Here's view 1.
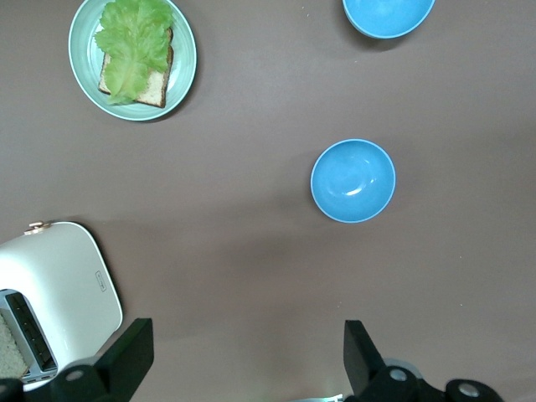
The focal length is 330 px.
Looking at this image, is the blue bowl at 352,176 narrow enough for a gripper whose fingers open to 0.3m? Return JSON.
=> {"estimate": true}
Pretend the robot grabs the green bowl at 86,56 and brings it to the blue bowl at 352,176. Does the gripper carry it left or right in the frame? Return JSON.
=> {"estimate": "right"}
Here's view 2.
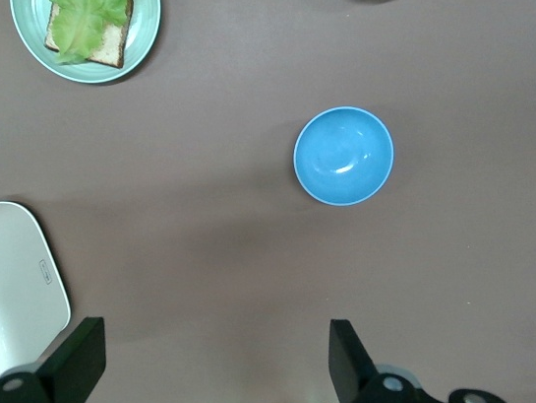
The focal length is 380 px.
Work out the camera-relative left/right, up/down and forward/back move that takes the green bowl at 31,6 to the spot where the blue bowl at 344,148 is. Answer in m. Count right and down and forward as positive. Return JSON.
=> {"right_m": 0.432, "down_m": 0.190, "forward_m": 0.036}
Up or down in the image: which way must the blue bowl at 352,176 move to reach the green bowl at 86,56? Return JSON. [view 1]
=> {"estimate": "up"}
